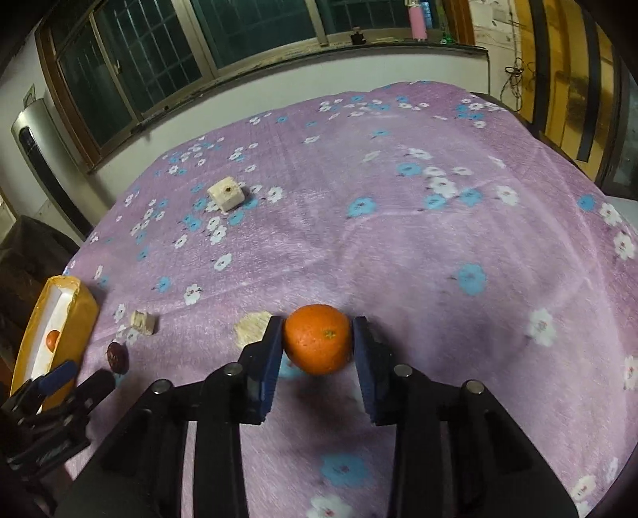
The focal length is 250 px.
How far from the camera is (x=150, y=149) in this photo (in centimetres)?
116.3

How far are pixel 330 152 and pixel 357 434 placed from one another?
0.886 feet

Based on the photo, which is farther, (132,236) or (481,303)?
(132,236)

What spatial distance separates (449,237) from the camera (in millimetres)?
146

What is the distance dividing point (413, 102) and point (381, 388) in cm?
44.4

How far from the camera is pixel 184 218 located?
268 millimetres

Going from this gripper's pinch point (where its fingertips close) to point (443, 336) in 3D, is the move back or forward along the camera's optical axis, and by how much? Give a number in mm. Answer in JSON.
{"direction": "back", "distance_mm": 19}

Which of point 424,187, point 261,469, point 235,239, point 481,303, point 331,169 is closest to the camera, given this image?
point 261,469

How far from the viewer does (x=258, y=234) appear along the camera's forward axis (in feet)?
0.669

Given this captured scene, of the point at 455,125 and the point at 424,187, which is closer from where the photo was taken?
the point at 424,187

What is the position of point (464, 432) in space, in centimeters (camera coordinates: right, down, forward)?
(3.9, 4.5, 4.4)

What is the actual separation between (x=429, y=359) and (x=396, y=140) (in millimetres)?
229

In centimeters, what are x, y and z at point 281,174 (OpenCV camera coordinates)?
(-3.9, -9.9, 26.3)

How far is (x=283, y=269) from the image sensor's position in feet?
0.567

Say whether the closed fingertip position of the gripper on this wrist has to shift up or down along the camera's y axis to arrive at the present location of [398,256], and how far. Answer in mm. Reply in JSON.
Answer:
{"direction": "up", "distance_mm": 40}

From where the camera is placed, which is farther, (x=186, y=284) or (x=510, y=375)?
(x=186, y=284)

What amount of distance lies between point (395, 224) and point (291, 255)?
7.7cm

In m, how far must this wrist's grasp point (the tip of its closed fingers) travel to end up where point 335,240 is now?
0.070

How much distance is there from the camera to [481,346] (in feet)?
0.334

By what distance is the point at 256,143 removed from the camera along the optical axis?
36.4cm

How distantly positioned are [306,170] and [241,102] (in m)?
1.066

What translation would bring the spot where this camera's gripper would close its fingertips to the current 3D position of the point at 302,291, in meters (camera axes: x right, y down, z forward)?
(-0.010, -0.018, 0.028)

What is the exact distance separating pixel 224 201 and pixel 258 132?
255mm

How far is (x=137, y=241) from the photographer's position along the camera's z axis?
27.6 centimetres

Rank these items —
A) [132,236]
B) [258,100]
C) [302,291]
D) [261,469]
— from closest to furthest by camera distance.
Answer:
[261,469], [302,291], [132,236], [258,100]

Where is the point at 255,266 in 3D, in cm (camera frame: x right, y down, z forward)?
(-4.6, 0.3, 18.2)

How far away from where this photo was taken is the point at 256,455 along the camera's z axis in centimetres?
9.8
